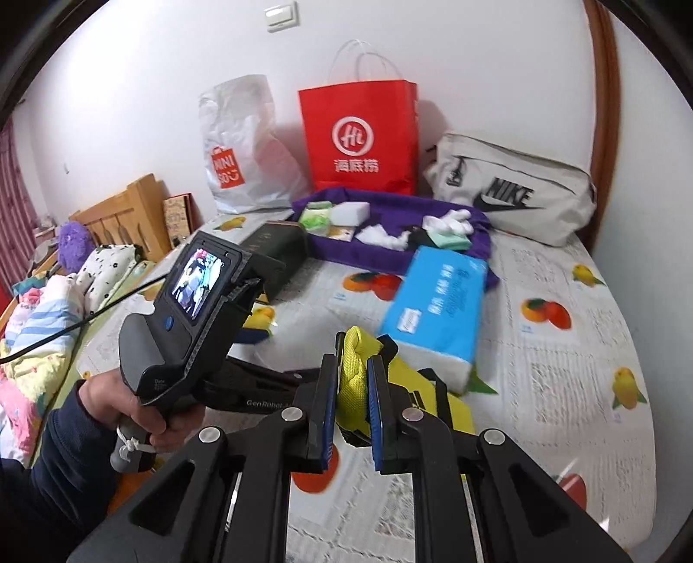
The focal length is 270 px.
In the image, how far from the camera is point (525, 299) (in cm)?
31.4

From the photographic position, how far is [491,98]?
42.5 centimetres

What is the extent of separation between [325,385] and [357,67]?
26.70 inches

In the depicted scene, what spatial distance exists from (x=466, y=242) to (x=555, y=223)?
0.724 feet

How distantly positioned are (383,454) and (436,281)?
228mm

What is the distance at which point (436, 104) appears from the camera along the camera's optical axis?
477 mm

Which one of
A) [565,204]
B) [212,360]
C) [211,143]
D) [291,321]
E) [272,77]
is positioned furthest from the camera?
[272,77]

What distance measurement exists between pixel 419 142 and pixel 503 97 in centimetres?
24.8

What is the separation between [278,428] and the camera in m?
0.066

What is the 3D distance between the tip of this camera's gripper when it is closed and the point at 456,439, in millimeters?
70

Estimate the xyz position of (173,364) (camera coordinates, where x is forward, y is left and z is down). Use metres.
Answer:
(0.126, 0.104, 0.040)

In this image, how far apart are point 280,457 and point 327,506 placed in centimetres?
16.7

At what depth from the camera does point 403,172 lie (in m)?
0.490

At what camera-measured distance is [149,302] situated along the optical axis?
1.225 ft

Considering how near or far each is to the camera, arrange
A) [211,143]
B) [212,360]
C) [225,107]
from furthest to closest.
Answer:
[211,143]
[225,107]
[212,360]

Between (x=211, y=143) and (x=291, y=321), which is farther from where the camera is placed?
(x=211, y=143)

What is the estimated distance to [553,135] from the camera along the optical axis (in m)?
0.419

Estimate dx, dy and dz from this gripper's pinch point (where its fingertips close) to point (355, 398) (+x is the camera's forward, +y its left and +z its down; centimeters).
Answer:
(-2.9, 0.0, 0.5)

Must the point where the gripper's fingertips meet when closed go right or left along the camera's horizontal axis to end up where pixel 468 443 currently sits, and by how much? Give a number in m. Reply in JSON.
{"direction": "right", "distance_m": 0.033}

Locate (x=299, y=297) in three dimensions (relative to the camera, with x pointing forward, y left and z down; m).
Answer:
(0.357, 0.072, 0.003)

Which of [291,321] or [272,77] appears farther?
[272,77]

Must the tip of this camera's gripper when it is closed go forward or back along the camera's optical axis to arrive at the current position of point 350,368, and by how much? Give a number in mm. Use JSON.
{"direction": "back", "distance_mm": 20}

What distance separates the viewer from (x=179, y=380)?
0.126m

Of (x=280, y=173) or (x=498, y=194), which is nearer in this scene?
(x=498, y=194)

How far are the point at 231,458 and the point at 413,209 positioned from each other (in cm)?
52.0

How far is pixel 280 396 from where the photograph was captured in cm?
17.9

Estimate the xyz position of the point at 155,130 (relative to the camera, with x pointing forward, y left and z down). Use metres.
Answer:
(0.653, 0.741, -0.621)
